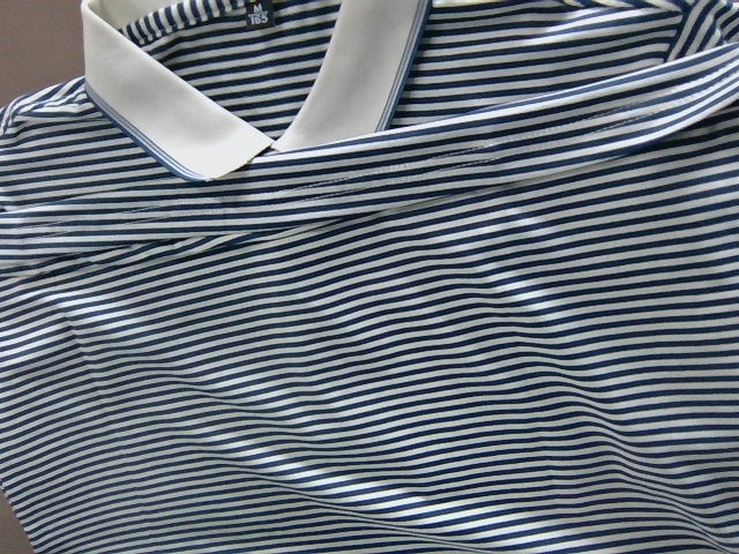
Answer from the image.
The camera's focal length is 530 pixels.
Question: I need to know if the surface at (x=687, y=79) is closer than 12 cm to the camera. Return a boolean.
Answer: false

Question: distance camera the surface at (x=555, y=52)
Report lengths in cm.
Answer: 28.7 cm

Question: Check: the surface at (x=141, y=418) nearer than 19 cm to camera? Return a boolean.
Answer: false

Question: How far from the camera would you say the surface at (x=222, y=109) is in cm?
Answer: 32.0 cm

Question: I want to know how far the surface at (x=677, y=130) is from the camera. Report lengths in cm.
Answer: 27.6 cm

